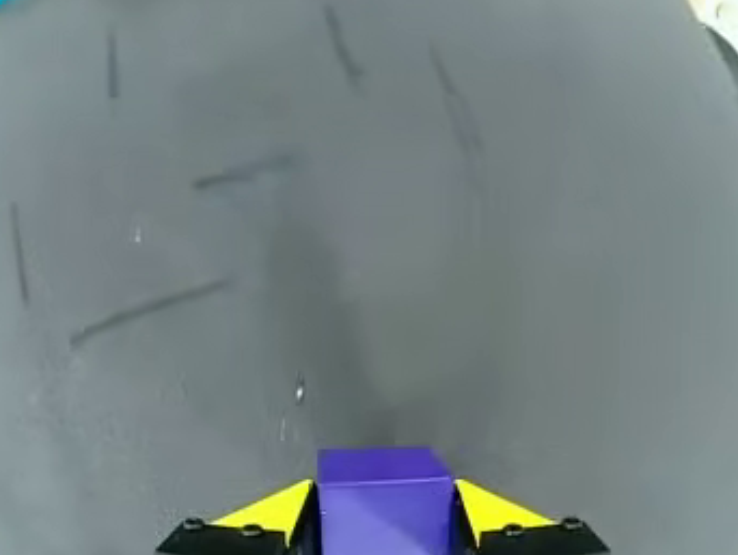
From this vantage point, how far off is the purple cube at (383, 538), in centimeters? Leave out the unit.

9.5

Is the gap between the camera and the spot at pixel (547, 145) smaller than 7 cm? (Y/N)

N.

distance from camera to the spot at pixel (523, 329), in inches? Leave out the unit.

5.8

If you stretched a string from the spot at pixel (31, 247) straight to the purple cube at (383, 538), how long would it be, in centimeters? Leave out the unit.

14.8

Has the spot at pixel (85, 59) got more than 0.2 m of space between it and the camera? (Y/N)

N.

